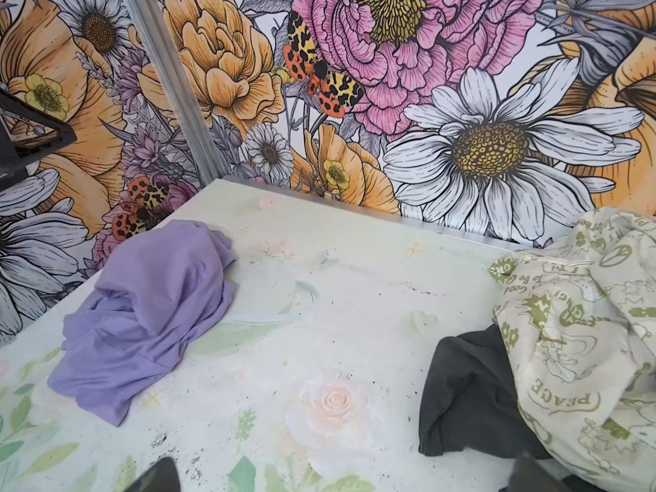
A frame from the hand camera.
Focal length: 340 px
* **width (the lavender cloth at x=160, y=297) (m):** 0.168
